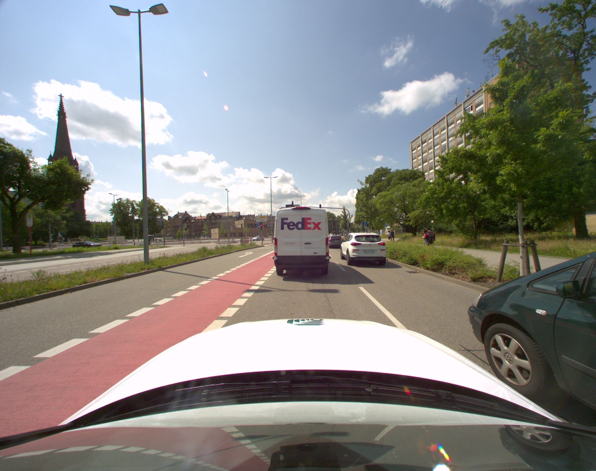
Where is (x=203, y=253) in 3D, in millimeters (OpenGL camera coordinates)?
(-6878, -1309, -15480)

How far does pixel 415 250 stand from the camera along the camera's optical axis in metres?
10.1

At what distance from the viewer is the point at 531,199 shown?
44.4ft

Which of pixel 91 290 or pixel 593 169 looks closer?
pixel 91 290

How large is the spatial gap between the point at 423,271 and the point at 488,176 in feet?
13.7

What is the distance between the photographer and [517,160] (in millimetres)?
6126

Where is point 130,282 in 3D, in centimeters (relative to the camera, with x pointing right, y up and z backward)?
(-565, -158, -735)

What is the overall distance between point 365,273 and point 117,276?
906 cm

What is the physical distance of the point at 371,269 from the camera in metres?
9.95

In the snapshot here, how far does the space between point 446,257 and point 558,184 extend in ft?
34.4

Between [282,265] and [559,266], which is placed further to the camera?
[282,265]

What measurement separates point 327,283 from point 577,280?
5.63m

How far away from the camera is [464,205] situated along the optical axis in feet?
51.4

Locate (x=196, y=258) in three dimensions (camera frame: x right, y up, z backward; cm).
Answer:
(-639, -144, -1351)

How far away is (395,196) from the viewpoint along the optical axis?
107 feet

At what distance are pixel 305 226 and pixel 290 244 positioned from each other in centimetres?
81

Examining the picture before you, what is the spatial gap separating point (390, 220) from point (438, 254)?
2868 cm

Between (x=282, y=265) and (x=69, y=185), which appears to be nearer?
(x=282, y=265)

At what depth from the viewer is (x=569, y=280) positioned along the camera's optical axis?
164 centimetres

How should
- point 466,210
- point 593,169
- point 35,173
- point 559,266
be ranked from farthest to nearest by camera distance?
point 35,173, point 466,210, point 593,169, point 559,266

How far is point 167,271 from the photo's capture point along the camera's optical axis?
9.68m

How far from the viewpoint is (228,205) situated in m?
53.1

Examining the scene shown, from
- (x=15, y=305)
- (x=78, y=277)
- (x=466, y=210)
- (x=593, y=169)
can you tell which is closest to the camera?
(x=15, y=305)
